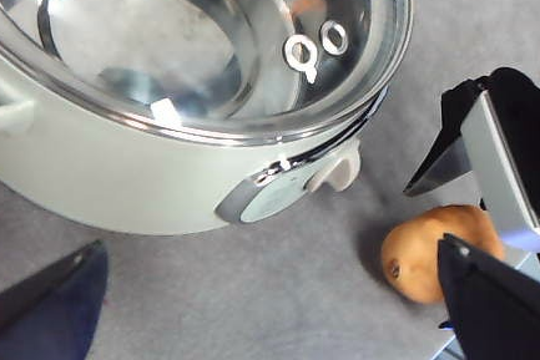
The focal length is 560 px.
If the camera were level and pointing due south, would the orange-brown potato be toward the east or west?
West

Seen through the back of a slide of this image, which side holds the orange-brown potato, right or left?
Left

